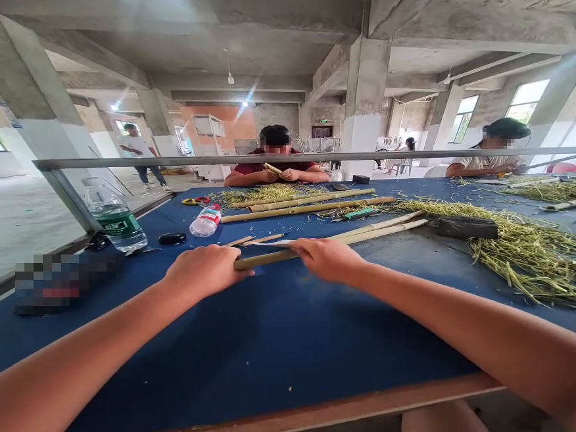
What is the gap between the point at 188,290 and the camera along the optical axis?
27.7 cm

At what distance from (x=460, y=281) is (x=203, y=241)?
58.3cm

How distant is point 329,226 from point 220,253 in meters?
0.373

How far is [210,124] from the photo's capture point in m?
4.866

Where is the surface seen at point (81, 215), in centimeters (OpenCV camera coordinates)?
(-64.8, -0.2, 70.3)

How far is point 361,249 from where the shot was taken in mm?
472

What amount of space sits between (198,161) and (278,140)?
0.480 metres

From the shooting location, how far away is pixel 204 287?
0.954 ft

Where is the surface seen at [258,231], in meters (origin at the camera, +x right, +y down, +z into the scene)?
(-0.083, 0.059, 0.605)

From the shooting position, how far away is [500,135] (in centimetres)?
130.9

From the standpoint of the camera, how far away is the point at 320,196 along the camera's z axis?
34.28 inches

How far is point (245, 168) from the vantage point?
1.368 meters

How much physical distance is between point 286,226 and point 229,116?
8599 mm

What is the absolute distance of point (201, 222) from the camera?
595 mm

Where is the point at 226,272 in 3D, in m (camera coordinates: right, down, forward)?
(-0.092, 0.113, 0.320)

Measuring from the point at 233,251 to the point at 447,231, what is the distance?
0.543m

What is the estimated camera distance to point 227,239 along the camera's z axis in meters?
0.560
